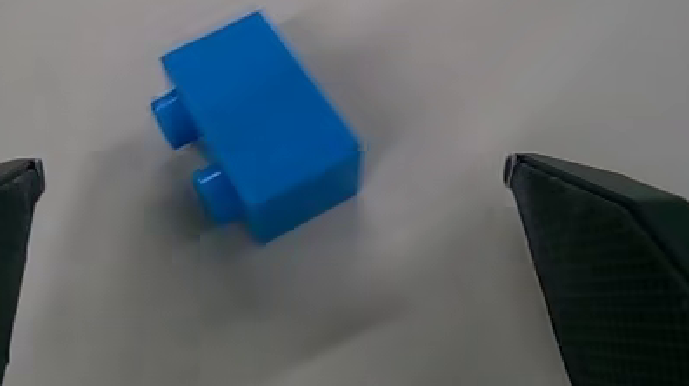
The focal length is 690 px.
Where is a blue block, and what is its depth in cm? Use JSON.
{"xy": [280, 150], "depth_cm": 10.1}
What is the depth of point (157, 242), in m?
0.11
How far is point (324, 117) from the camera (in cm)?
10.3
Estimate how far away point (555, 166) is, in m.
0.09
